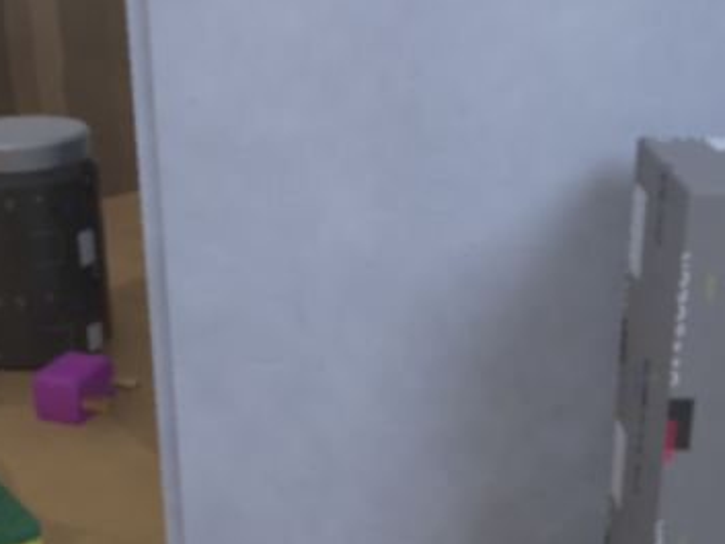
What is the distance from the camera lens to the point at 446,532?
0.398 metres

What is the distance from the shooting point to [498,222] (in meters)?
0.367

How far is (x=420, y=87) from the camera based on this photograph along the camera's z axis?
0.350 meters

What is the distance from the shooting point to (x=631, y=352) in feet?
1.177

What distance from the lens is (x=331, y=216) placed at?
0.358 meters

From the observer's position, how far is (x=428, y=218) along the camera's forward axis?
36.3 centimetres

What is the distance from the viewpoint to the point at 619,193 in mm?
370

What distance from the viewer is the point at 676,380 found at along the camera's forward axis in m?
0.310

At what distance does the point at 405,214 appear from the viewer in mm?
362
